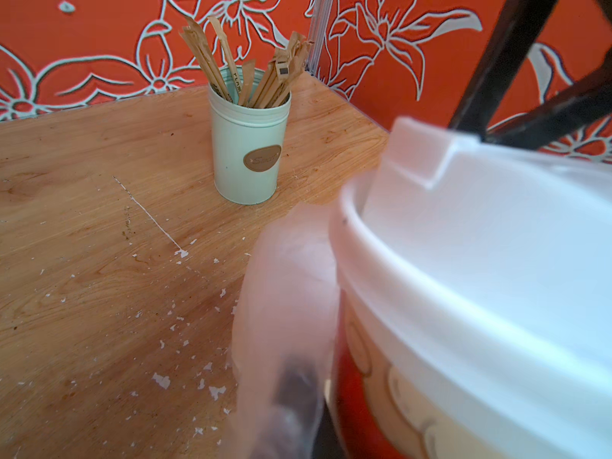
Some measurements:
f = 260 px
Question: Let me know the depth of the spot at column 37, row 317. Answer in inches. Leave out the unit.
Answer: 10

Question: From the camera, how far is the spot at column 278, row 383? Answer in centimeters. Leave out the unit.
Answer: 8

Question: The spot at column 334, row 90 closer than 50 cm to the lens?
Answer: No.

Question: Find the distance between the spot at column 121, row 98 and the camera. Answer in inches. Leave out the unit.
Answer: 19

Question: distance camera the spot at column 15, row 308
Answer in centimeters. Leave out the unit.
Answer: 26

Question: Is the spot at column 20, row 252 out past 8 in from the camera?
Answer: Yes.

